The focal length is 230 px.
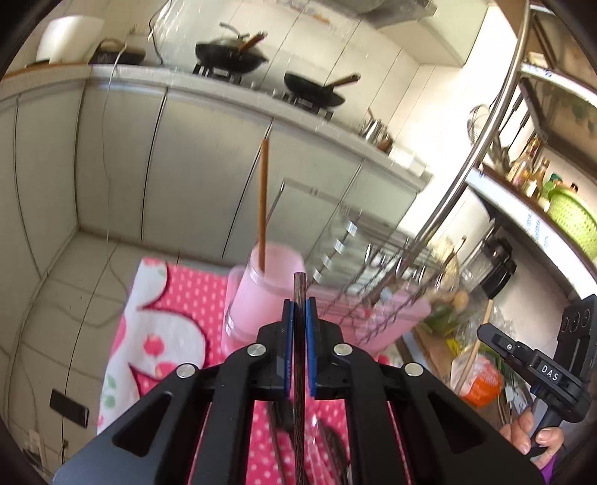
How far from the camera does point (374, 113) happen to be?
4.059 feet

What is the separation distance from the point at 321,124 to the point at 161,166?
1.956 feet

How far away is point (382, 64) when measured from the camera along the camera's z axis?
1.027 m

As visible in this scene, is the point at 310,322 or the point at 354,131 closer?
the point at 310,322

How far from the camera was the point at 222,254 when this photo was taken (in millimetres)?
1011

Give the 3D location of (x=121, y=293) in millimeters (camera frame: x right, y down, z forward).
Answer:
(-701, 186, 692)

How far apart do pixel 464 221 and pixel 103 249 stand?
1583 mm

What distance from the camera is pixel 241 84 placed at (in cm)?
100.1

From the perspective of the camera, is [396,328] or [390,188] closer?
[396,328]

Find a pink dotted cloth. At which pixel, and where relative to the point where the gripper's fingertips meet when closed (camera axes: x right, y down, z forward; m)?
[179, 295], offset (-0.186, 0.042, 0.189)

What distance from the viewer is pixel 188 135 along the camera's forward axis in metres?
0.656

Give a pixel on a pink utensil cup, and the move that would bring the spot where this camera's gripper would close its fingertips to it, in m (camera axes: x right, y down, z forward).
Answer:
(271, 276), offset (-0.027, -0.005, 0.092)

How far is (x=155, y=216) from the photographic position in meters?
0.809

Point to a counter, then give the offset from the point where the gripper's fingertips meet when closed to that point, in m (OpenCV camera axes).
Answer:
[157, 77], offset (-0.459, -0.582, 0.353)

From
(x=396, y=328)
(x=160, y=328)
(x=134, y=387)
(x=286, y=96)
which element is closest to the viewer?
(x=134, y=387)

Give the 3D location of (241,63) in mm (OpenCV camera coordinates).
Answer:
(-232, -734, 687)

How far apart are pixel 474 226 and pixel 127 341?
106.8 centimetres

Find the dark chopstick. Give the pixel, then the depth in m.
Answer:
(299, 336), 0.111 m

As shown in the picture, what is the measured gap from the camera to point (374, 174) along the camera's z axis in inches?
35.55

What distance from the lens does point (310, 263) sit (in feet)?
3.796

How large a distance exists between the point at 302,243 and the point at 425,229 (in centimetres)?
62.4
